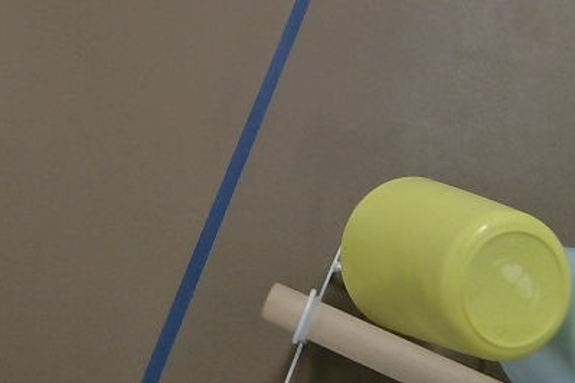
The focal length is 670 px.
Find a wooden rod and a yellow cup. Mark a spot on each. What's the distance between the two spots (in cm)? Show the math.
Wooden rod: pixel (440, 382), depth ≈ 22.2 cm
Yellow cup: pixel (454, 267), depth ≈ 24.4 cm
Gap across the image ≈ 3.5 cm
Depth gap = 24.4 - 22.2 = 2.2 cm
Distance = √(gap across the image² + depth gap²) = √(3.5² + 2.2²) = 4.1 cm
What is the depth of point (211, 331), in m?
0.401
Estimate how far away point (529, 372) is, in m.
0.285
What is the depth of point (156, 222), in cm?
42.7
